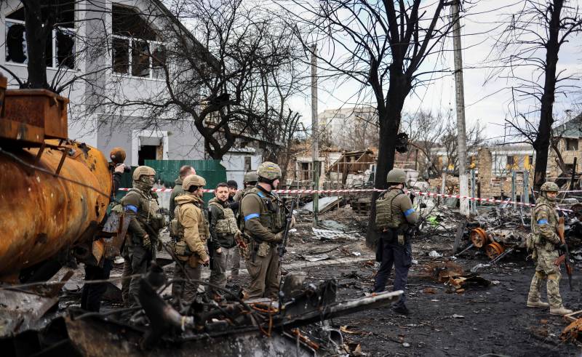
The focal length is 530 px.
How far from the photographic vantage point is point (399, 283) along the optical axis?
7.43 metres

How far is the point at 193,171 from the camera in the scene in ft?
26.3

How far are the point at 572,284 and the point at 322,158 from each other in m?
34.0

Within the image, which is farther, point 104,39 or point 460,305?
point 104,39

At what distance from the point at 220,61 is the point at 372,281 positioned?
300 inches

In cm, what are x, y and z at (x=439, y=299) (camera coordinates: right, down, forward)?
(233, 190, 825)

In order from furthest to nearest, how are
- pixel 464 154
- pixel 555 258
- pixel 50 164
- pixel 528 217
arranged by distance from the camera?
pixel 464 154, pixel 528 217, pixel 555 258, pixel 50 164

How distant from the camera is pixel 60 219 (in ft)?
12.1

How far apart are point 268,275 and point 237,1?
381 inches

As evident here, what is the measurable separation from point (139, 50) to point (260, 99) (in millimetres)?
4951

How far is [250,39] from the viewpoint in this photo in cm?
1450

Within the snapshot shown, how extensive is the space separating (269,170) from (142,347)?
139 inches

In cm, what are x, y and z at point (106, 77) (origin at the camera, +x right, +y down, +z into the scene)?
(-613, -336, 1748)

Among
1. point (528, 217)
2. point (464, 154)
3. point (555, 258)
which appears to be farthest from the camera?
point (464, 154)

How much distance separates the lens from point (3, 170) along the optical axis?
9.96ft

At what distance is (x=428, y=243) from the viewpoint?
47.0 feet

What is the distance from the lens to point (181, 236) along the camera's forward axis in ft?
21.3

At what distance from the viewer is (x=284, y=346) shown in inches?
154

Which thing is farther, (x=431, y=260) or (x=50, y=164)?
(x=431, y=260)

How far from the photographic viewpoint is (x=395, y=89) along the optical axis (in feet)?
40.2

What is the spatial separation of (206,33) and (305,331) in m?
11.2

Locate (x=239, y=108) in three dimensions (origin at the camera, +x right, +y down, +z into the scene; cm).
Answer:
(-146, -199, 1503)
